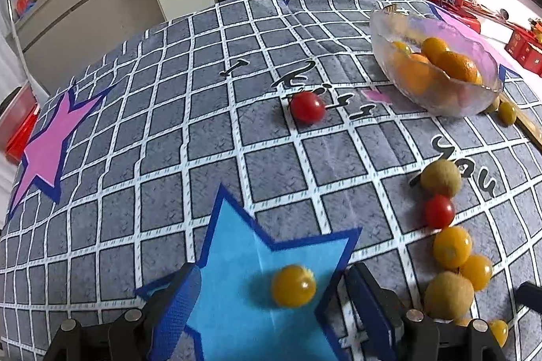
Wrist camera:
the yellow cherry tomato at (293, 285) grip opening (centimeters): 2.1
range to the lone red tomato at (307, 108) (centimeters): 15.1
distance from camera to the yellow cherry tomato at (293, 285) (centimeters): 10.5
